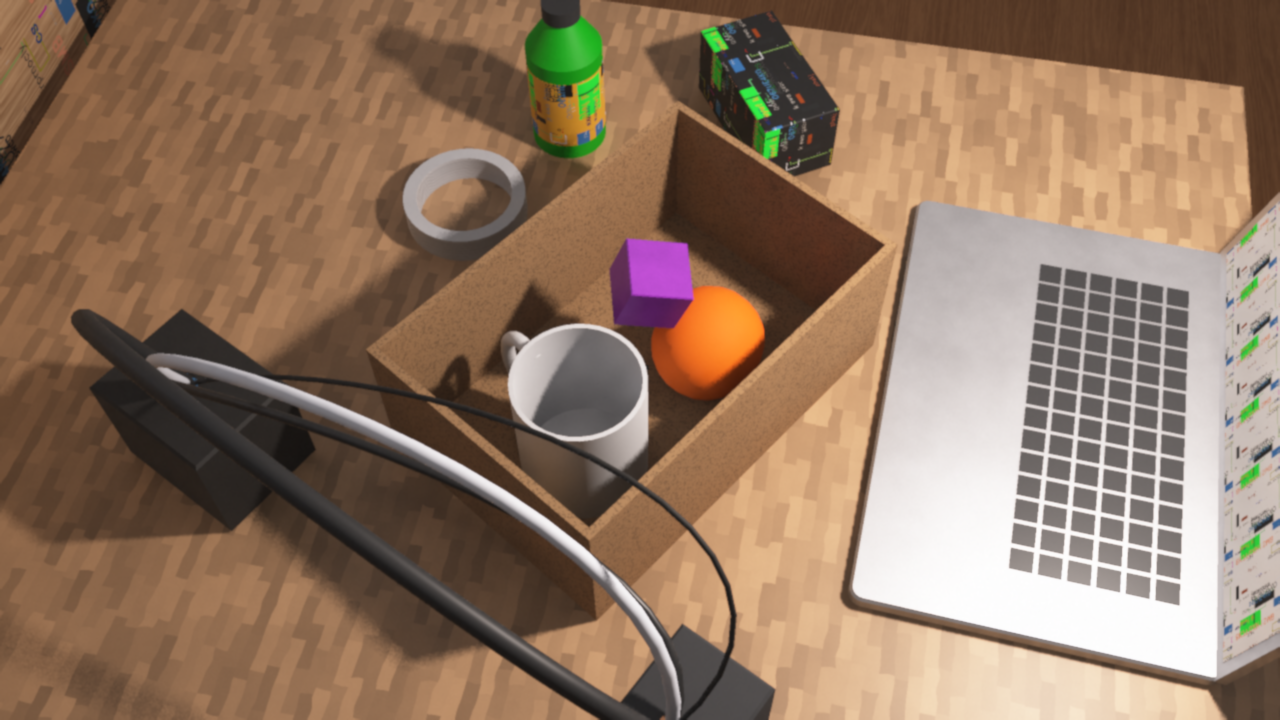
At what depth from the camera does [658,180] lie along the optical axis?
1009mm

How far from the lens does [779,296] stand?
1017 mm

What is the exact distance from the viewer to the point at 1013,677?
0.851 metres

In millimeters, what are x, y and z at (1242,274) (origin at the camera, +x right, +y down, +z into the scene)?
(445, -63, 977)

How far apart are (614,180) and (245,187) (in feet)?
1.091

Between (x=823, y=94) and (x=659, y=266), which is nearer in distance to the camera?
(x=659, y=266)

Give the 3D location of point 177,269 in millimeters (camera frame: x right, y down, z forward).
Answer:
(-364, -71, 1041)

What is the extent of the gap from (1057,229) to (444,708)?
591 mm

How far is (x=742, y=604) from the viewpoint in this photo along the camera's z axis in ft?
2.887

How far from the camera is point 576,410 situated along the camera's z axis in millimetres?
957

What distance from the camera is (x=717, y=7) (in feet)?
7.810

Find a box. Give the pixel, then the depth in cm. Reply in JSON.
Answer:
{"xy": [768, 93], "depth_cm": 105.1}

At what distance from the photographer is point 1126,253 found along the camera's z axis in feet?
3.367

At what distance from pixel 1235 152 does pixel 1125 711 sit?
510 millimetres

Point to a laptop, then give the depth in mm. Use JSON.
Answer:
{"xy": [1082, 444], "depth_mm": 931}

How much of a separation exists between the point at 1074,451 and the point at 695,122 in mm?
357

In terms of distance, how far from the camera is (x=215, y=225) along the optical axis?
106.5cm

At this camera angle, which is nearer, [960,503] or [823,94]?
[960,503]

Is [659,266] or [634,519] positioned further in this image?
[659,266]
